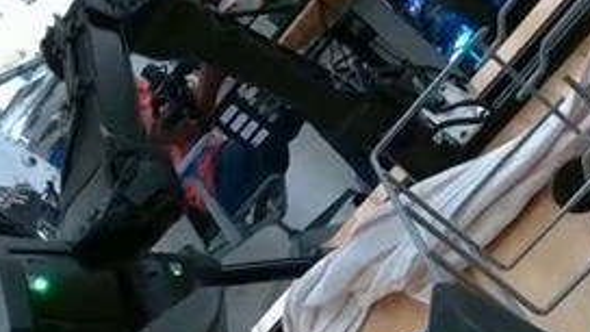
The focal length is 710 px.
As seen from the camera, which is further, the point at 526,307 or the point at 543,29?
the point at 543,29

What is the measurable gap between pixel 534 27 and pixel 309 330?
44.5 cm

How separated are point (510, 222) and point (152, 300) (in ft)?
1.180

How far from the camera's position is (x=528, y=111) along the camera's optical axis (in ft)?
2.438

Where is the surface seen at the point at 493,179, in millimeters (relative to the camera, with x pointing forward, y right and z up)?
(624, 174, -12)

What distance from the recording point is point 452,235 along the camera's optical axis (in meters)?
0.626

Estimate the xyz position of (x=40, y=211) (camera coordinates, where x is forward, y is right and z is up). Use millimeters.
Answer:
(3910, -1440, -259)

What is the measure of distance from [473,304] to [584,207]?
477 millimetres

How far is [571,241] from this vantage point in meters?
0.521

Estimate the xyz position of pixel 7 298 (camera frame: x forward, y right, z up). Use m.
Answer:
(0.314, -0.131, -0.060)

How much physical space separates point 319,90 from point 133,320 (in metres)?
0.384

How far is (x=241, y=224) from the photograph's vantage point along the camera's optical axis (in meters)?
2.782

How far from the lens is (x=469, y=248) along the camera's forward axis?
0.615 metres

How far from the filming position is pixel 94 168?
41.2 cm

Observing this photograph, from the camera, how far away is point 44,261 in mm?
340

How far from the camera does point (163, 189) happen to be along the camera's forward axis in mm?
389

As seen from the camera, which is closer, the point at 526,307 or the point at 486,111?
the point at 526,307

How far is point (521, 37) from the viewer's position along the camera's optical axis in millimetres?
860

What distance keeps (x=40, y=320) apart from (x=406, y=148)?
51.2 centimetres

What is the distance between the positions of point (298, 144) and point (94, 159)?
2.519 meters
